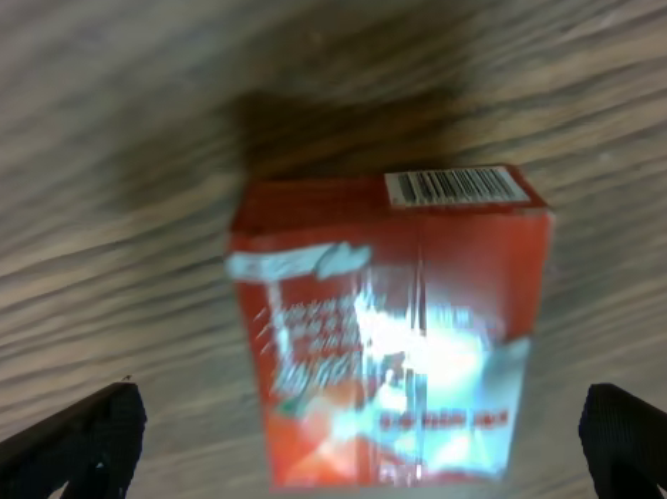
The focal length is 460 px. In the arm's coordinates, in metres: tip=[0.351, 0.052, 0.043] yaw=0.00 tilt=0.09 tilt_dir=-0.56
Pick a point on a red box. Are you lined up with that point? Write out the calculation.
Red box: pixel (386, 263)
Spot straight below the gripper: (350, 358)
Gap right in the image ≈ 0.008 m
Gap up in the image ≈ 0.025 m
Image right, in the arm's axes = (cos(yaw), sin(yaw)) = (cos(0.00), sin(0.00)) = (1.000, 0.000)
Image up, in the arm's axes = (-sin(yaw), cos(yaw)) = (0.000, 1.000)
Move = gap right * image right + gap up * image up = 0.008 * (1.000, 0.000) + 0.025 * (0.000, 1.000) = (0.008, 0.025) m
Goal = tip + move = (0.351, 0.052) + (0.008, 0.025) = (0.359, 0.077) m
Length of the move = sqrt(0.008^2 + 0.025^2) = 0.026 m
Lined up (within 0.02 m)? 0.026 >= 0.02, so no
